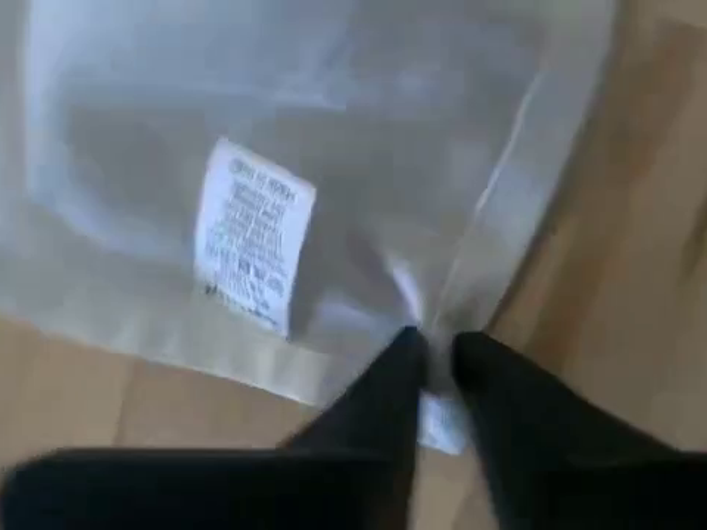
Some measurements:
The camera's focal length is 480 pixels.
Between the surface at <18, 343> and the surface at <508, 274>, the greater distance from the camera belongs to the surface at <18, 343>.
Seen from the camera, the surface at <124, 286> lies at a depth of 113 millimetres.
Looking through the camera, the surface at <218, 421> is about 108 millimetres away.
